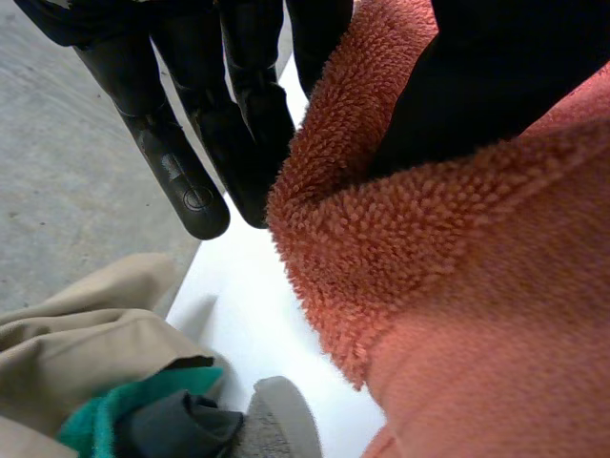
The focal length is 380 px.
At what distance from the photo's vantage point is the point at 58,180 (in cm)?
45.4

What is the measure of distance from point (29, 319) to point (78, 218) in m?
0.310

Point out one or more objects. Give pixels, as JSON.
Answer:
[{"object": "orange towel", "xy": [458, 285]}]

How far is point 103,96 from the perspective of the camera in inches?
19.13

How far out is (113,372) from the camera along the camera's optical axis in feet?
0.596

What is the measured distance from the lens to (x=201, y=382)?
237 millimetres

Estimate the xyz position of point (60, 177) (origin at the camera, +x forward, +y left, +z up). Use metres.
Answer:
(0.456, 0.301, 0.067)

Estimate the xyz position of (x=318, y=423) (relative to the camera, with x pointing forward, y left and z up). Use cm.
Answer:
(17.6, -0.6, -9.0)

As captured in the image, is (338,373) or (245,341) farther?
(245,341)

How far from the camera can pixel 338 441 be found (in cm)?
16.1

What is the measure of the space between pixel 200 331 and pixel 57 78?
1.199ft

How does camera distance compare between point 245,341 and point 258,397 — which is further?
point 245,341

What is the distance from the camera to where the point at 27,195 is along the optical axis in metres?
0.437

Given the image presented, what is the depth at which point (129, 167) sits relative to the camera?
1.633ft

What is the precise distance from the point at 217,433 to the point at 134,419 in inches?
1.40

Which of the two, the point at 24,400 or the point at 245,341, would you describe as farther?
the point at 245,341

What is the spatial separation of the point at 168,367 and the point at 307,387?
3.22 inches

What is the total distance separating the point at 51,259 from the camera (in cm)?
44.7
